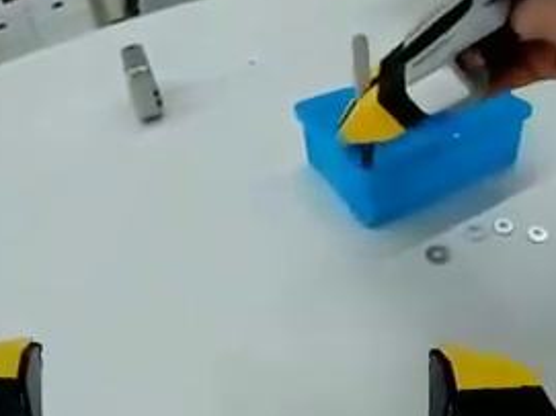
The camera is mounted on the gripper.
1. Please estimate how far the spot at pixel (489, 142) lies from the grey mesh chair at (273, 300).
I can't find the grey mesh chair in this picture.
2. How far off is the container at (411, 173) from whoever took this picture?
around 286 mm
